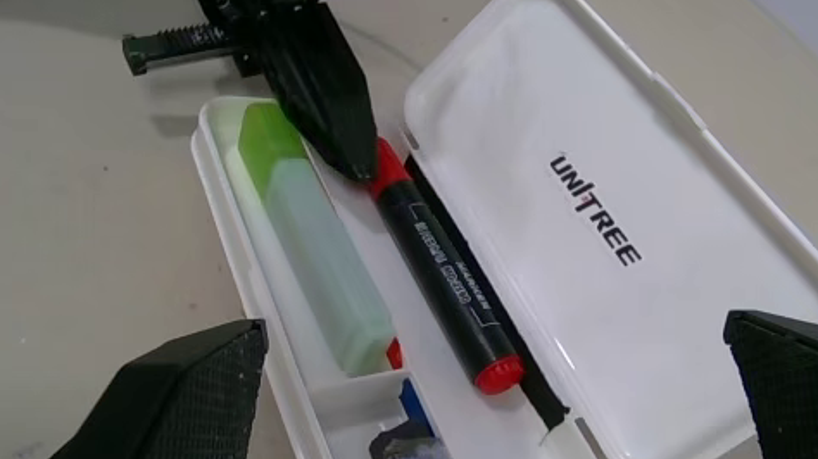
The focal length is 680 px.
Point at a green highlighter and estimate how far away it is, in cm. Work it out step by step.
Position in the image: (337, 283)
Opposite edges: (286, 252), (343, 224)
Apparent size = √((343 - 286)² + (252 - 224)²) = 64 px
Real size ≈ 2.2 cm
Distance = focal length × real size / apparent size = 680 × 2.2 / 64 = 23.4 cm
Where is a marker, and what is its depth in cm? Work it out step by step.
Position in the image: (447, 280)
Opposite edges: (417, 278), (459, 255)
Apparent size = √((459 - 417)² + (278 - 255)²) = 48 px
Real size ≈ 1.7 cm
Distance = focal length × real size / apparent size = 680 × 1.7 / 48 = 24.1 cm
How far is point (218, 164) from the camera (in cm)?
23.9
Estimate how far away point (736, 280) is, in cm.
20.9
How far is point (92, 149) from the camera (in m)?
0.245
